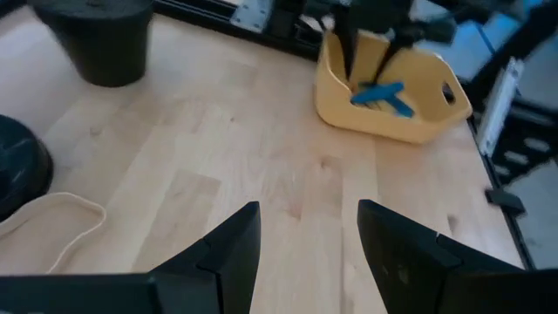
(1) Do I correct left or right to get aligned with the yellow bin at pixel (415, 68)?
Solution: right
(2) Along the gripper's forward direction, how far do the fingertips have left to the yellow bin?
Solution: Estimated 14.9 in.
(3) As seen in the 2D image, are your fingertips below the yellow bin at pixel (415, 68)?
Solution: Yes.
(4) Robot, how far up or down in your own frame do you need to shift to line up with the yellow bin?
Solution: A correction of 1.6 in up.
